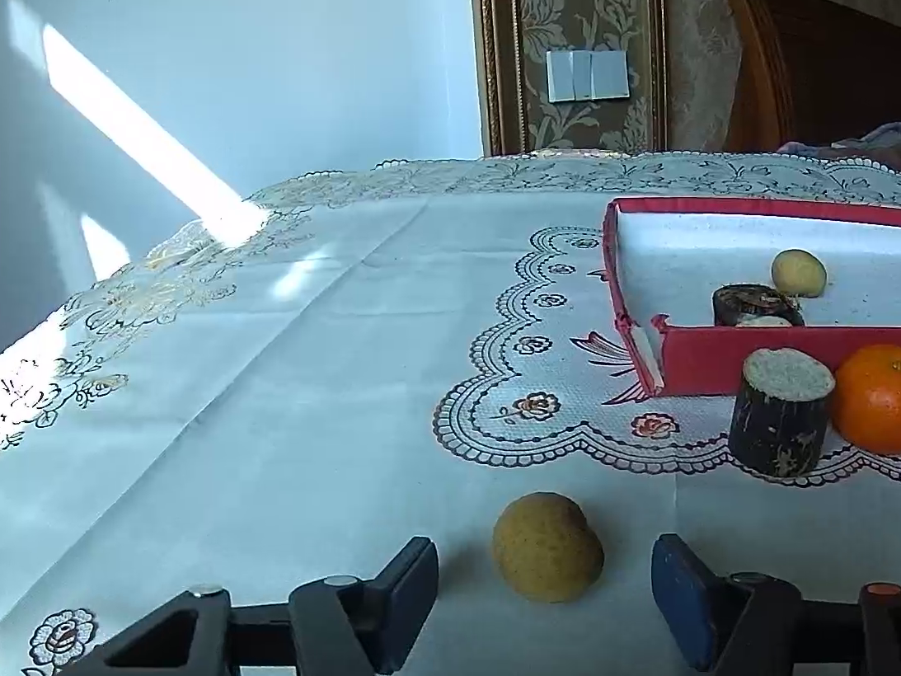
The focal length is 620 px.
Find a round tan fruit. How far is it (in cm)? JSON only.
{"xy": [548, 549], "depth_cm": 15.1}
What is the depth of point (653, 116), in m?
1.072
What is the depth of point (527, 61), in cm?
87.7
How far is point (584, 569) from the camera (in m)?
0.153
